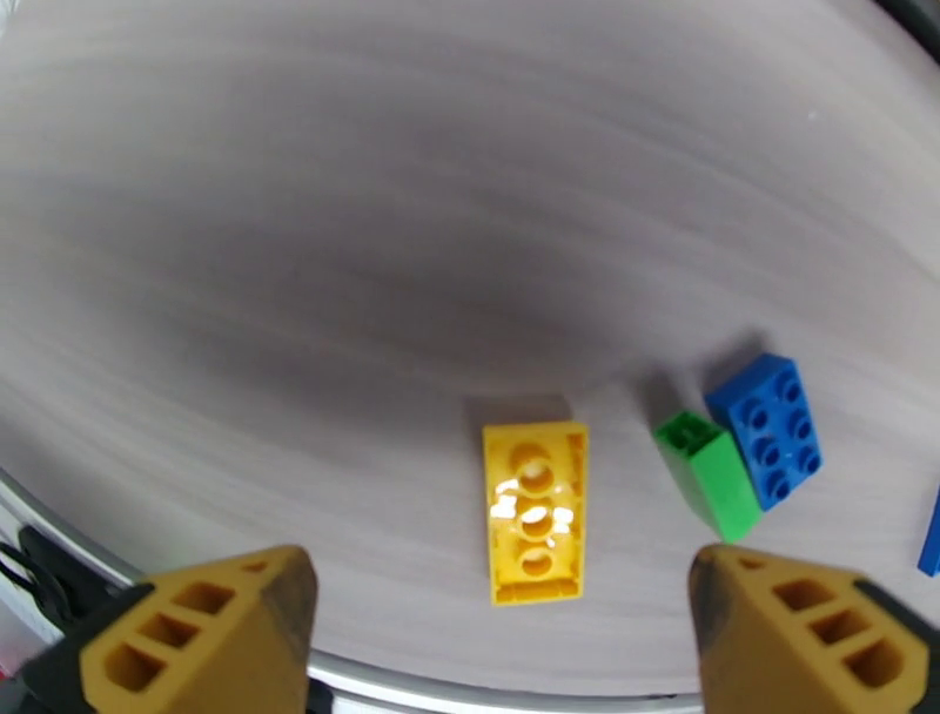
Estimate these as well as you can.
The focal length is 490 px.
For someone standing behind the camera and facing the same way, is the green lego @ (x=699, y=450) to their left or right of the yellow lego @ (x=536, y=462)?
Right.
From the camera's view, which side of the gripper is the green lego @ (x=699, y=450) on, right or left?
Right.
From which side of the photo should a sideways-moving cover start so that the blue lego @ (x=761, y=405) stays visible longer than the yellow lego @ (x=536, y=462), right or left?
Left.
